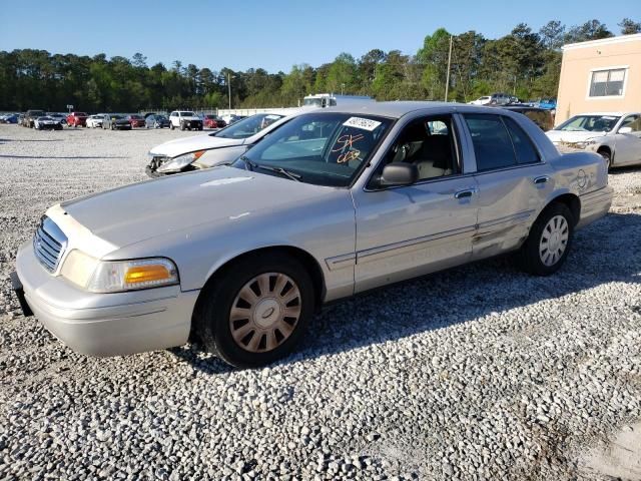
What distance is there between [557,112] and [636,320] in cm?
2823

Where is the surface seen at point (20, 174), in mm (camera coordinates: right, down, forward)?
(-7105, -1554, 12070)

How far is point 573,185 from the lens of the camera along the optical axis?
4.82 meters

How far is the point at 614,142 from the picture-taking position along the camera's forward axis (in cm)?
1174

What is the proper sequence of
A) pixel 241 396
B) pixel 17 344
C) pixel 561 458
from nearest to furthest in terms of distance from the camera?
pixel 561 458
pixel 241 396
pixel 17 344

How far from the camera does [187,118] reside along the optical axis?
4331 centimetres

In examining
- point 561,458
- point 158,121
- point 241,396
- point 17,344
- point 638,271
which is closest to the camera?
point 561,458

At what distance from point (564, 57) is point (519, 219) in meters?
28.3

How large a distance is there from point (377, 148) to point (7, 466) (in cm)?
275

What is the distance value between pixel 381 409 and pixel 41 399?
1856mm

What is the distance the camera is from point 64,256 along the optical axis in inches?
111

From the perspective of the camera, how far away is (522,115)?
4.75 meters

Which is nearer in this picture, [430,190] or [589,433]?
[589,433]

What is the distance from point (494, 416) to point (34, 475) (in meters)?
2.23

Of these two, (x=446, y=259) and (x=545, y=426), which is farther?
(x=446, y=259)

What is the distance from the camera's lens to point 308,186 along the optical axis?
11.2 feet

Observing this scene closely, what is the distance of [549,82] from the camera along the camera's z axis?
6450cm

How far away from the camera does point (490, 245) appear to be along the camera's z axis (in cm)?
424

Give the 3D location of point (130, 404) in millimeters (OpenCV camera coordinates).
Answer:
(-1031, 890, 2770)

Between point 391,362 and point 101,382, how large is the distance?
1746 mm

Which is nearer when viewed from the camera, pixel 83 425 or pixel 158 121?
pixel 83 425

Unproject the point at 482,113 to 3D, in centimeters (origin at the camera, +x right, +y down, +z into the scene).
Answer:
(137, -107, 432)

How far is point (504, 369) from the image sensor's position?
10.4 ft
